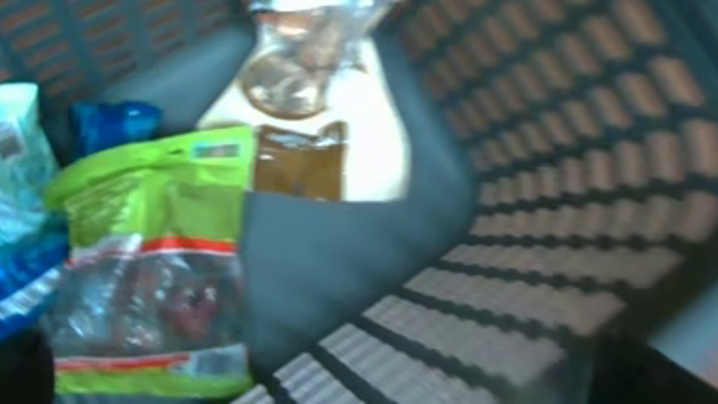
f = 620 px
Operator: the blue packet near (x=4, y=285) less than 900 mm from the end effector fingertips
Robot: yes
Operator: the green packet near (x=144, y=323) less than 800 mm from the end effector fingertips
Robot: yes
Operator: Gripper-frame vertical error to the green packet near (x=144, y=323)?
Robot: down by 222 mm
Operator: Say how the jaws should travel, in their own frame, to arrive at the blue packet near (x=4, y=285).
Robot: left by 202 mm; down by 187 mm; forward by 249 mm
